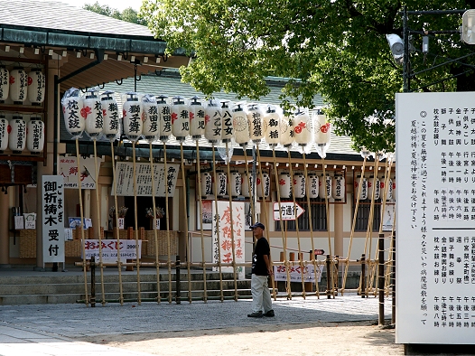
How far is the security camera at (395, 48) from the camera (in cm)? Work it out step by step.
Edges: (392, 33), (401, 63)
Actual size: about 40.4 cm
Apparent size = sqrt((401 - 392)^2 + (63 - 33)^2) = 31 px
Focal length: about 840 px
Depth = focal length * actual size / apparent size = 840 * 40.4 / 31 = 1094.7 cm
